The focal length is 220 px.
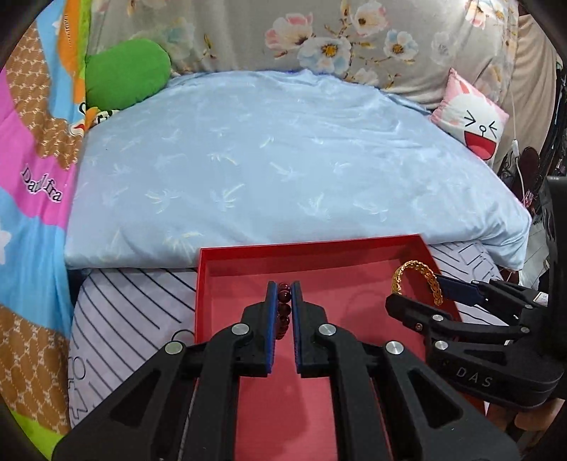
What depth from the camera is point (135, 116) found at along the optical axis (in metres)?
0.412

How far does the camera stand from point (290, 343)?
18.1 cm

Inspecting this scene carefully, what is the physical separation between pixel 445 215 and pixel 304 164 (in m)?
0.243

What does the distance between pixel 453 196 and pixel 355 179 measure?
0.228m

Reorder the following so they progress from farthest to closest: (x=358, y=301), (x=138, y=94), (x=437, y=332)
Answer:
(x=138, y=94) > (x=358, y=301) > (x=437, y=332)

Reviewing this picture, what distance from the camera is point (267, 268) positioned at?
0.707 ft

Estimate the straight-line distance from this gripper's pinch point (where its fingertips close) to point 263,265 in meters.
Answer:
0.082

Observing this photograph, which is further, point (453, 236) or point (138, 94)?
point (138, 94)

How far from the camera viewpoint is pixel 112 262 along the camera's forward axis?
0.179 m

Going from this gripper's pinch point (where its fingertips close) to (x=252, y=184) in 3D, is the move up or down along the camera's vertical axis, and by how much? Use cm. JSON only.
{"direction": "up", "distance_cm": 9.2}

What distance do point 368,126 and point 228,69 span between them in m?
0.599

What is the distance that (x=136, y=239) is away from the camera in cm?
18.8

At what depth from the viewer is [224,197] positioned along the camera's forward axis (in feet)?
0.800

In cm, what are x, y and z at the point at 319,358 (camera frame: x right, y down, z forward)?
(1.2, 4.3, 6.3)

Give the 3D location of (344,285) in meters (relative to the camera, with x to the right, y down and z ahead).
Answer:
(0.066, 0.060, 0.223)

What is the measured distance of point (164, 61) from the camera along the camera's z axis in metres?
0.518

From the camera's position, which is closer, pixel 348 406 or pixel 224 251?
pixel 348 406

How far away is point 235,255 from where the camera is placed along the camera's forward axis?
193 mm

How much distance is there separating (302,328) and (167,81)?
87.2 cm

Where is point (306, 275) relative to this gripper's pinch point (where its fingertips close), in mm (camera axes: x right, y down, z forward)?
(24, 13, 96)

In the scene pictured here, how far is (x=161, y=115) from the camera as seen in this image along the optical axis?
401 mm

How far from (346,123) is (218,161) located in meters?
0.321

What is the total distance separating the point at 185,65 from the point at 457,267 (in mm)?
1011

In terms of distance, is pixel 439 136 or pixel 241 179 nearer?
pixel 241 179

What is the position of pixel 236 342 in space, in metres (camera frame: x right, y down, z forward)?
(-0.016, 0.038, 0.066)

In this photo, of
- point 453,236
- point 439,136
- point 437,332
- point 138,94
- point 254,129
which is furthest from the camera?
point 439,136

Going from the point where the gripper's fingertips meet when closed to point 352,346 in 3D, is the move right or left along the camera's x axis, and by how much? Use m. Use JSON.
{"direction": "right", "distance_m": 0.023}
